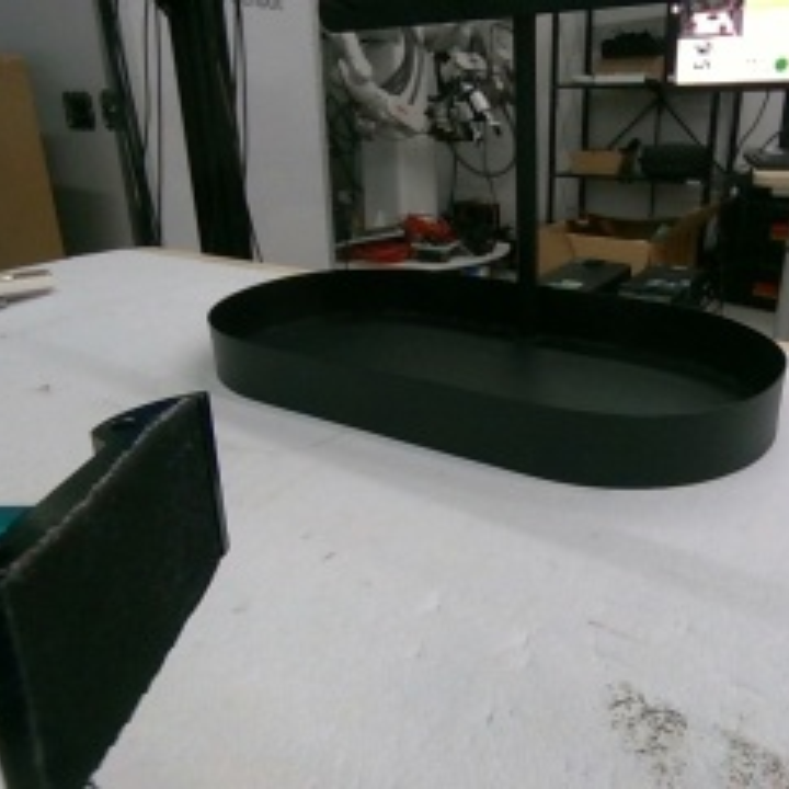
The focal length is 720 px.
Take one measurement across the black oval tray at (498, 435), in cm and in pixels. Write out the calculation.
Real size ≈ 25.5 cm
Opposite edges: (212, 335), (778, 417)
Apparent size = sqrt((778 - 212)^2 + (417 - 335)^2) = 572 px
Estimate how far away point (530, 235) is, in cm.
38.9
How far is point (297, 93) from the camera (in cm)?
256.9
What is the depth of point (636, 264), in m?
2.525
